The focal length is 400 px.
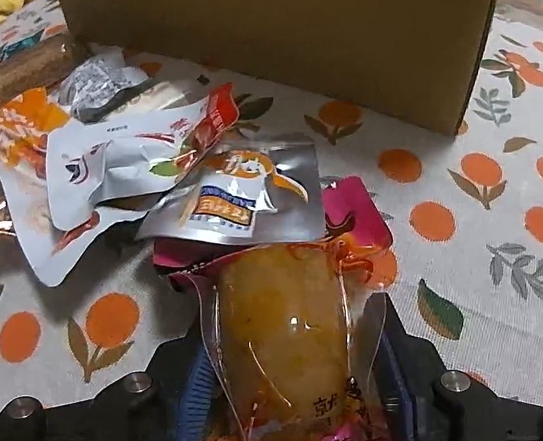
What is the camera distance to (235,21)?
19.2 centimetres

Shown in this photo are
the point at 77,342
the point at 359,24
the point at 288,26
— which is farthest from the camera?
the point at 288,26

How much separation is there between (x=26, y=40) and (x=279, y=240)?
0.304 metres

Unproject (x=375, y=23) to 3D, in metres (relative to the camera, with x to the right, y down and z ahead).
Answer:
(0.044, -0.085, 0.153)

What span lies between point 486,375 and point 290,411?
0.226ft

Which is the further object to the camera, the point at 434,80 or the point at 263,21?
the point at 263,21

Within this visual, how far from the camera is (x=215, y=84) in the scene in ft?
0.709

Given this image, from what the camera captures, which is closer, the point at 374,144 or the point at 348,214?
the point at 348,214

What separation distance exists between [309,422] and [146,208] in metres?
0.088

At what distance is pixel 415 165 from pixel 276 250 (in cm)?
9.4

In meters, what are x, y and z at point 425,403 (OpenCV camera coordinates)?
(0.030, 0.037, 0.070)

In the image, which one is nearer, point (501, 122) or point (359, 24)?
point (359, 24)

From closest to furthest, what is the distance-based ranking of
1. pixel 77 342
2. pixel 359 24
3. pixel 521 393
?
pixel 521 393 < pixel 77 342 < pixel 359 24

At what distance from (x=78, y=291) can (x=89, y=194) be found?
3.8 cm

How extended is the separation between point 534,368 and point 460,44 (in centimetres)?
12.7

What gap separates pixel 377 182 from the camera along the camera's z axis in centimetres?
16.3

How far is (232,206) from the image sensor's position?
118 mm

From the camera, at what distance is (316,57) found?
0.607 ft

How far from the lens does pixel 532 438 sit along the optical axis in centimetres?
5.9

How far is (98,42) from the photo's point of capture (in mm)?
269

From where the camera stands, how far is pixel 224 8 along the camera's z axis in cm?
18.8

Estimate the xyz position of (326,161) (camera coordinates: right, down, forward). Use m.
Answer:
(0.024, -0.026, 0.173)

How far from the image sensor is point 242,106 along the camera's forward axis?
0.201 meters
